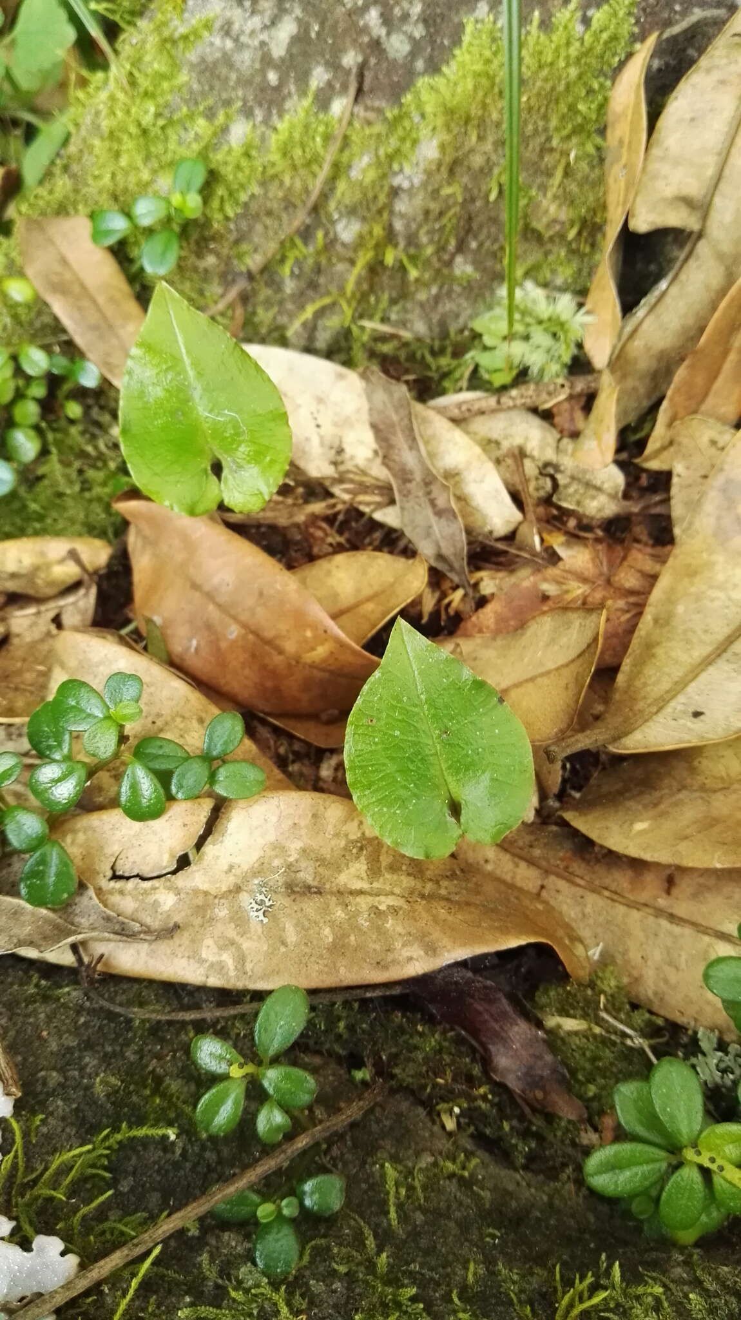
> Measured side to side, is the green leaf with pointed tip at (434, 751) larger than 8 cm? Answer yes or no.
no
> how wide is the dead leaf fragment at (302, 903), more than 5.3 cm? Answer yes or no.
no
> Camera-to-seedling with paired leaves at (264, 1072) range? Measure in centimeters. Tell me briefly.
18.4 cm or so.
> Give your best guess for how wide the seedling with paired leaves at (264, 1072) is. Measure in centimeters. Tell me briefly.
2.2 cm or so.
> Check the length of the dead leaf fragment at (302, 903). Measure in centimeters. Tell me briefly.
Probably 9.1 cm.
